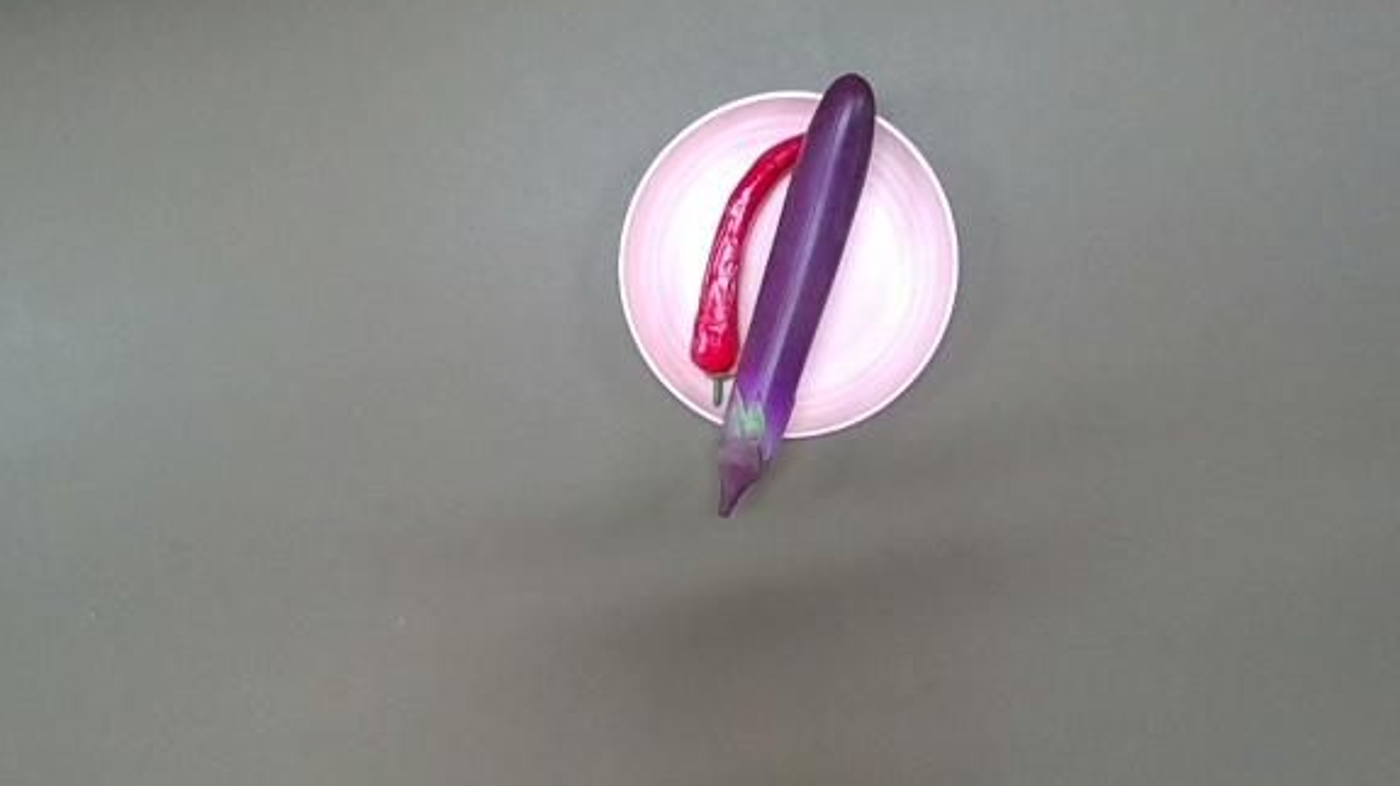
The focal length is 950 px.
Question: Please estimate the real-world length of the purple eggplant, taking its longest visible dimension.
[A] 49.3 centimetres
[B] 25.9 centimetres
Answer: B

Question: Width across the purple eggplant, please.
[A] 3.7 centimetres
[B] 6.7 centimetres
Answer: A

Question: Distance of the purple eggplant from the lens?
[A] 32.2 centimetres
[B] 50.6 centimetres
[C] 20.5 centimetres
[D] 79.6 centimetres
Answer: B

